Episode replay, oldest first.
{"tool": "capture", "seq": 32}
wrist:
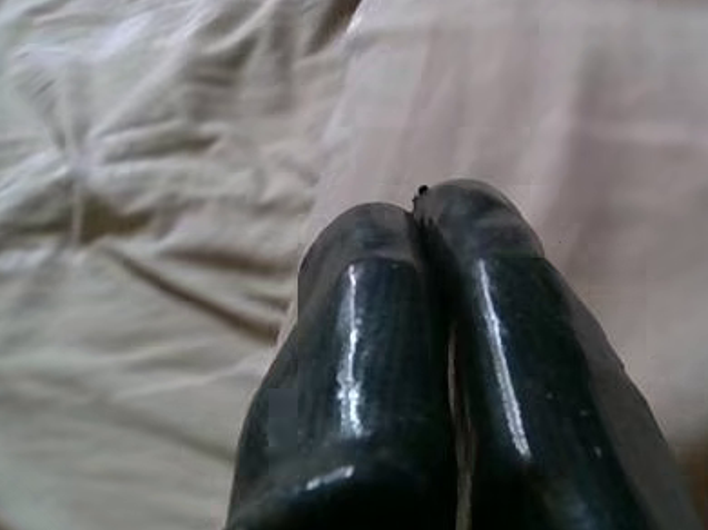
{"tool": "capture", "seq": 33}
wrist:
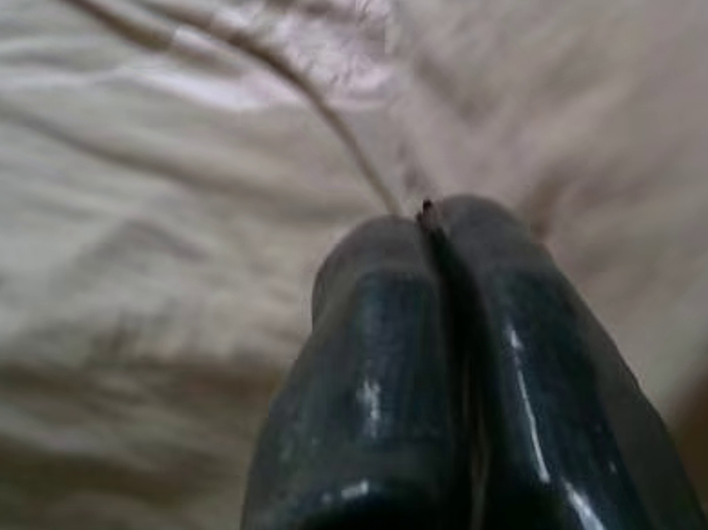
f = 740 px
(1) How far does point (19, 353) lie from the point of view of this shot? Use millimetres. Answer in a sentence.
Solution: Relative to the camera, point (19, 353) sits at a depth of 274 mm.
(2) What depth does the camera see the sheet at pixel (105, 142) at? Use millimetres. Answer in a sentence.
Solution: The estimated depth of the sheet at pixel (105, 142) from the camera is 302 mm.
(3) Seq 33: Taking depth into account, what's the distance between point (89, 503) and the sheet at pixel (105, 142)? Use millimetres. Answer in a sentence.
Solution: As the crow flies, point (89, 503) to the sheet at pixel (105, 142) is 139 mm.
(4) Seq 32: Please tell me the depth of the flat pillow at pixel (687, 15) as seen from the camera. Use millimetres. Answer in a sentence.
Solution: Looking through the camera, the flat pillow at pixel (687, 15) is about 198 mm away.
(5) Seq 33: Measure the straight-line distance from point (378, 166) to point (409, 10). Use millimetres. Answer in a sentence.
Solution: In the real scene, point (378, 166) and point (409, 10) are separated by 60 mm, point to point.
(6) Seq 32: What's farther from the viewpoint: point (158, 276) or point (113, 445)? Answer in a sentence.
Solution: From the camera's viewpoint, the farther of point (158, 276) and point (113, 445) is point (158, 276).
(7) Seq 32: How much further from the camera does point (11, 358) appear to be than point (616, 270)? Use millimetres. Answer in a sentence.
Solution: The distance from the camera to point (11, 358) minus the distance to point (616, 270) comes out to 210 mm.
